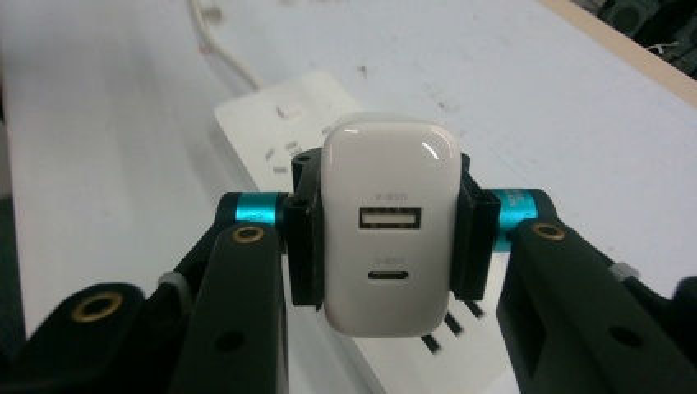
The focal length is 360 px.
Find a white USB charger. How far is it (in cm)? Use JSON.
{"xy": [388, 235], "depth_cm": 9.2}
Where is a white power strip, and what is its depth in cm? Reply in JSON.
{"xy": [270, 130], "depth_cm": 22.3}
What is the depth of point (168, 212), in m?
0.220
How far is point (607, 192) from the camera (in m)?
0.253
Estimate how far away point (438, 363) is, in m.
0.155
